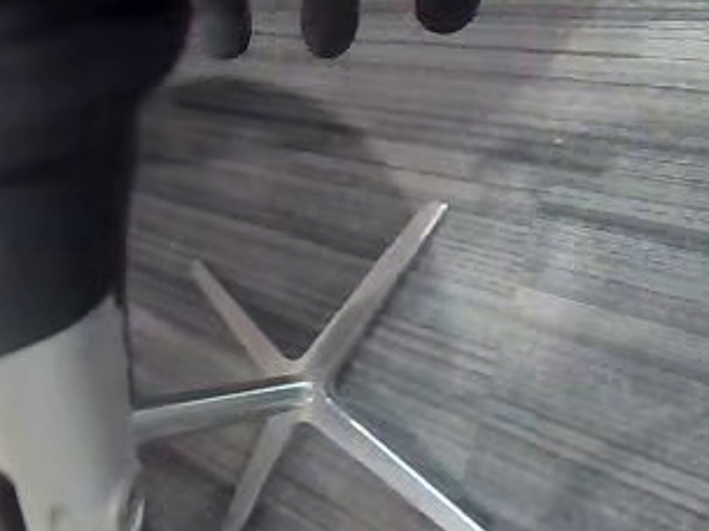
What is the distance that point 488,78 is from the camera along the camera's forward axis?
69.9cm

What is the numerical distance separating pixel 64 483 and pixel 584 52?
0.67 metres

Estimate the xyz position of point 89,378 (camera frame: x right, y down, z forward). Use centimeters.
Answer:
(-2.5, 1.1, 6.4)

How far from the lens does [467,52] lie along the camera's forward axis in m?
0.71

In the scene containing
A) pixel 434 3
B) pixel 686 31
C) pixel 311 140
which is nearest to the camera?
pixel 434 3

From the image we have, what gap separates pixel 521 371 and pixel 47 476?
2.105 feet

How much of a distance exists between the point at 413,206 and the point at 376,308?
0.11 metres

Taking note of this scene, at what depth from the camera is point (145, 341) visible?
912 mm

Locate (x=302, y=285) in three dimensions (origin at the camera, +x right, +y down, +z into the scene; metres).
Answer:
(-0.061, 0.021, 0.791)

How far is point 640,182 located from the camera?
0.64 m

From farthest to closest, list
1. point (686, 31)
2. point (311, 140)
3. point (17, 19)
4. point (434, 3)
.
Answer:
point (311, 140) > point (686, 31) > point (434, 3) > point (17, 19)

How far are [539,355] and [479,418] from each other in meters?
0.08

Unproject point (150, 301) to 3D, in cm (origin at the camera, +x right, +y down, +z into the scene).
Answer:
(-27.1, 4.8, 90.9)

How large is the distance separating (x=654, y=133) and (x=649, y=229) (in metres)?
0.08

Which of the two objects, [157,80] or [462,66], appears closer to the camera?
[157,80]

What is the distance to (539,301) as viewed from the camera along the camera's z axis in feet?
2.21

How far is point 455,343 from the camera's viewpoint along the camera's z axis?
705mm

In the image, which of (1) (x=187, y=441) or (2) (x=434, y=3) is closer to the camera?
(2) (x=434, y=3)

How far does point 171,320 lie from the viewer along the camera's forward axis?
2.908ft

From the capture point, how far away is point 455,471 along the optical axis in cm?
70.1

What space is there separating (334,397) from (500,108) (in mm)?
323

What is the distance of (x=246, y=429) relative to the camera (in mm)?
820

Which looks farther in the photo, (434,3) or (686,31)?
(686,31)
